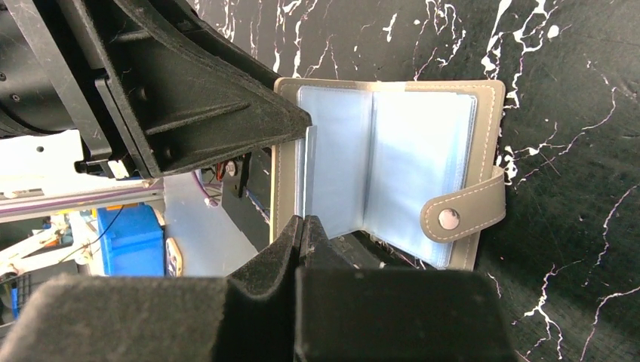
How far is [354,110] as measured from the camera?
202 mm

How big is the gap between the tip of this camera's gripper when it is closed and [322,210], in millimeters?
54

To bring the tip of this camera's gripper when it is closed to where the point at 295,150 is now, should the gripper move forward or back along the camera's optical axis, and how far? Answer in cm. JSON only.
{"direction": "forward", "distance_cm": 3.6}

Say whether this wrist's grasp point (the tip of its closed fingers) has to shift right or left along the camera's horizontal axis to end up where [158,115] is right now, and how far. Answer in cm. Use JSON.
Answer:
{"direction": "left", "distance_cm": 6.9}

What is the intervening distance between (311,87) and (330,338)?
0.549 feet

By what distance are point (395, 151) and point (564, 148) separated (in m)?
0.085

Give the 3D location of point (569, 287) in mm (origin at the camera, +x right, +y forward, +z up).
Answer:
(113, 147, -47)

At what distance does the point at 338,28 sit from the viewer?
23.9 centimetres

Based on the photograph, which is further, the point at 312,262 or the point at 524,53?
the point at 524,53

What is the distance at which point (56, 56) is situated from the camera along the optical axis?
126mm

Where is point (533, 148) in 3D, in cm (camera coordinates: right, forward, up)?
(9.9, 15.1, 1.7)

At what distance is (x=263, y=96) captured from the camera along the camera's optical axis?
0.519ft

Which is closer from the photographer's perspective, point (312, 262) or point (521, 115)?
point (312, 262)

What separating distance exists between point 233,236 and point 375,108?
30.6 cm

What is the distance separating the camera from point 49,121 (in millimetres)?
154

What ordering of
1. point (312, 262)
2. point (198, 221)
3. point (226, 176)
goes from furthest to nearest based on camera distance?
point (198, 221) > point (226, 176) > point (312, 262)

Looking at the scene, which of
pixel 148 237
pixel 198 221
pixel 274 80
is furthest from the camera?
pixel 148 237

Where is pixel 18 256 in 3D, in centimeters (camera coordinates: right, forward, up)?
(-105.5, 113.1, -25.0)

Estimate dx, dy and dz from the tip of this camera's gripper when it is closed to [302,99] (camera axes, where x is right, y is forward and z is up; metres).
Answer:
(-0.002, 0.030, 0.064)

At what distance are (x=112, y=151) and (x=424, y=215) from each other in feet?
0.471

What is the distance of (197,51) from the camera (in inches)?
5.59

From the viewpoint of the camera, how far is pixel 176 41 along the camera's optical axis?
136mm

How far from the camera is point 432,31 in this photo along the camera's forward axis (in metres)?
0.182

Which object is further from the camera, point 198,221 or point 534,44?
point 198,221

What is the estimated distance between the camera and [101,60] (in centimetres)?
13.4
